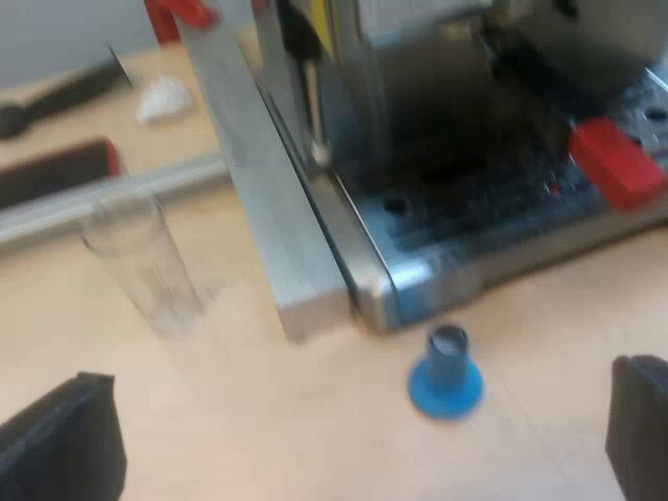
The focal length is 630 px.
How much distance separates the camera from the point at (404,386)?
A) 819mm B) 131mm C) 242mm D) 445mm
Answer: D
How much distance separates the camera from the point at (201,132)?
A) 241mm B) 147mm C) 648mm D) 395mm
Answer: C
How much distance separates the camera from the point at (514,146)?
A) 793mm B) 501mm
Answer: B
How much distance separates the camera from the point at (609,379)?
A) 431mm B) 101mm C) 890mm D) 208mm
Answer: A
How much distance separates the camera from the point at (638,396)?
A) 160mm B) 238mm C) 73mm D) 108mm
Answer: D
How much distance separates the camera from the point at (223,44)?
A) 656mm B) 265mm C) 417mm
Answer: A
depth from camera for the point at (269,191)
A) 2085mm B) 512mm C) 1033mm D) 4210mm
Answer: B
